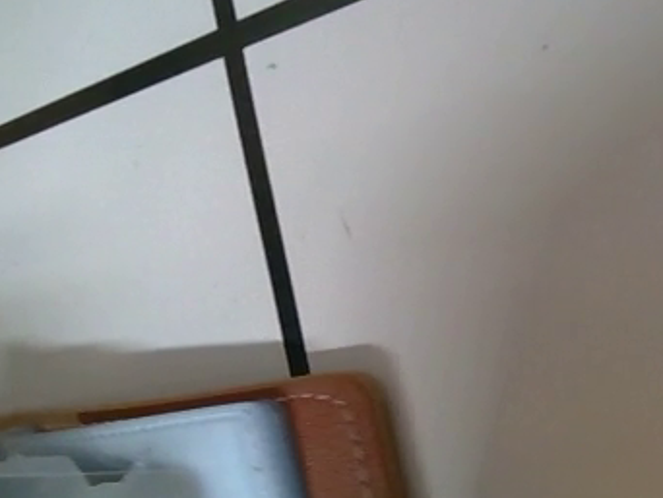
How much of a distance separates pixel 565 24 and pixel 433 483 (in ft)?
0.201

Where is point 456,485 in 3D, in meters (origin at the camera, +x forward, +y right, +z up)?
(0.100, 0.017, -0.032)

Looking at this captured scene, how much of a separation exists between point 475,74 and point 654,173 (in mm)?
25

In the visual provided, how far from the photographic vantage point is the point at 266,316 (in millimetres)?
117

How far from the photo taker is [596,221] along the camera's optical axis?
8.6cm

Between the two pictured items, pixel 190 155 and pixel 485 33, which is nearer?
pixel 485 33

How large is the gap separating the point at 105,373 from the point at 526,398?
3.11 inches

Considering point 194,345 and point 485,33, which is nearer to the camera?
point 485,33

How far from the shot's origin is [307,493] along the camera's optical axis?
10.9 centimetres

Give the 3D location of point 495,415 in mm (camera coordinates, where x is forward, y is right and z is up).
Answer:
(96, 21, -22)

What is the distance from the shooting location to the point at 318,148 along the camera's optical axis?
0.108 meters

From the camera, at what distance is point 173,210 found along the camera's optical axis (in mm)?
126

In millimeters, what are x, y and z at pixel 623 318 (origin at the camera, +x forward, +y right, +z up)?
(85, 34, -8)

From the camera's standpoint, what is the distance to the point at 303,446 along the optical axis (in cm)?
11.0

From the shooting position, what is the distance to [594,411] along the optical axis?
0.088m

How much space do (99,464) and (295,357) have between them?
0.039m

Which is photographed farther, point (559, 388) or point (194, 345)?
point (194, 345)

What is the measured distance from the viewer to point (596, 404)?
0.088 meters

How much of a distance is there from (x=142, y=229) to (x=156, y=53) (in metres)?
0.028

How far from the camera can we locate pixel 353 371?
108 millimetres

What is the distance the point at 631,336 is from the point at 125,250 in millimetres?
84
